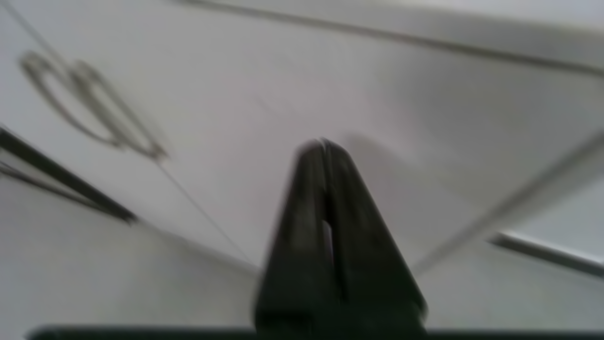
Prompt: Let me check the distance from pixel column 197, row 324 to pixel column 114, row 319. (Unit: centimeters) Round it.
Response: 24cm

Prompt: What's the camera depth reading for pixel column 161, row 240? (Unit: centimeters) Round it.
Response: 91cm

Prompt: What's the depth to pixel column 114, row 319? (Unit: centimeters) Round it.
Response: 84cm

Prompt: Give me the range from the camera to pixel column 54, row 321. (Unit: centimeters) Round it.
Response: 85cm

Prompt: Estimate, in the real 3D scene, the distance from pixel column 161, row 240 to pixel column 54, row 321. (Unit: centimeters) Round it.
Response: 35cm

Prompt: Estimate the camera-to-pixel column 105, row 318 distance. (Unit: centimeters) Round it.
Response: 84cm

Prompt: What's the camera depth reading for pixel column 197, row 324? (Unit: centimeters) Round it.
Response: 81cm

